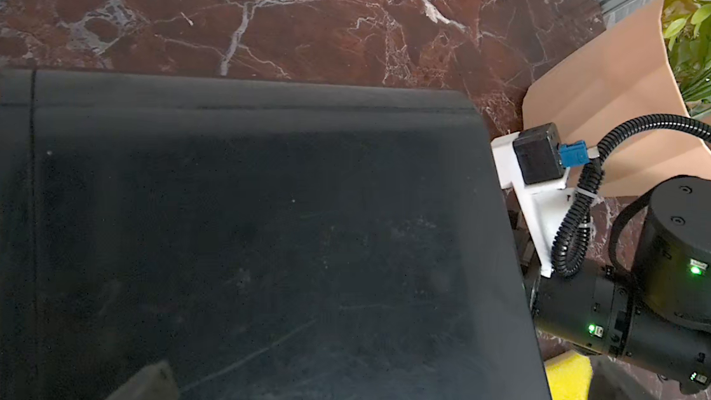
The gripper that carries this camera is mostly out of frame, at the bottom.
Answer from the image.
<question>If the gripper were to line up with the yellow sponge at <569, 371>, would it shift left or right?</question>
<answer>right</answer>
<question>How far is the yellow sponge at <569, 371> beyond where the jaws currently end, along the gripper axis (cm)?</question>
<answer>23.5 centimeters</answer>
